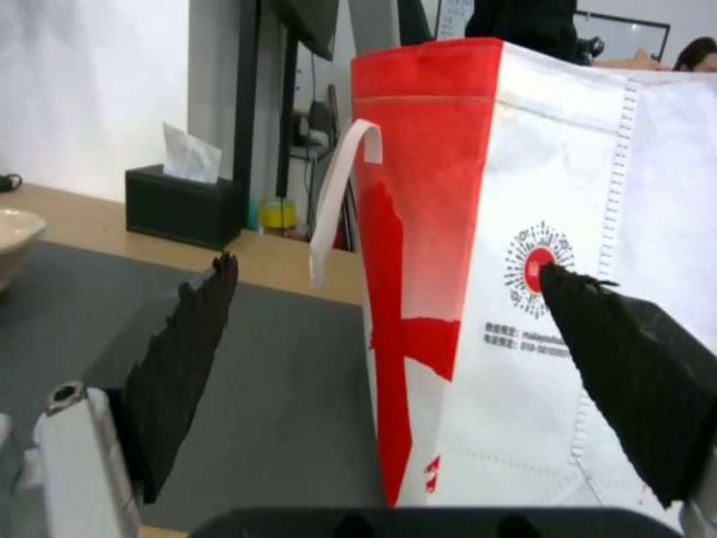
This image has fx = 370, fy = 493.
1. Say how much deeper point [192, 113] sits than point [433, 275]. Use cm. Number only.
63.7
2. the depth at the bag at [524, 261]? Use cm. Number only.
22.6
3. Need the closer of point [32, 100] and point [372, 273] to the camera.
point [372, 273]
4. Tell me whether point [122, 298] is closer to the camera than point [390, 441]. Reply YES or NO.
NO
5. I want to know how far point [32, 100] is from the bag at [524, 261]. Use cm. Number only.
112.6
6. Point [588, 333] closer than 20 cm to the lens? Reply YES or NO.
YES
7. Calculate the distance from point [122, 298] to point [372, 273]. Use cm. Number only.
42.6
